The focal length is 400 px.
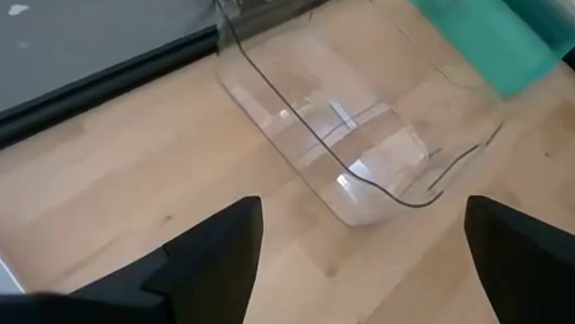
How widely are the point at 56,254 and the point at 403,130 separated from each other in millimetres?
356

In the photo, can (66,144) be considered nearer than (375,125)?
Yes

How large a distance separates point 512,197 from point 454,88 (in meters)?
0.16

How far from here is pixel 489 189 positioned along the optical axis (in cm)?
45.3

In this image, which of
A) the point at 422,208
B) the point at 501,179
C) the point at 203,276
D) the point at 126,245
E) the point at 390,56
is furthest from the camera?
the point at 390,56

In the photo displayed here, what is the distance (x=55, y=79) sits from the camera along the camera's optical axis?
1.28m

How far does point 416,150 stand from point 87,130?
33.4 cm

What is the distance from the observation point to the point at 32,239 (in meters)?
0.32

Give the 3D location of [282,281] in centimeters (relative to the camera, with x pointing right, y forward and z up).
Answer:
(-0.3, 35.5, -10.4)

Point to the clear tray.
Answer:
(333, 109)

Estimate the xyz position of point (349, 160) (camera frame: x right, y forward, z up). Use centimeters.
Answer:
(6.6, 42.2, 0.2)

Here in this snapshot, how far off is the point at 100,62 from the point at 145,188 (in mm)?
1142

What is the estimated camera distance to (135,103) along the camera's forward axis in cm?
38.9

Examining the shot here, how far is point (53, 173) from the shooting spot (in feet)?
1.14

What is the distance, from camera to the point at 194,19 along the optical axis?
150.1 cm

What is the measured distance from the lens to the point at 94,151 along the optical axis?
1.186 ft

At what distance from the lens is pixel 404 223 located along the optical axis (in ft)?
1.34

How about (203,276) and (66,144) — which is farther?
(66,144)
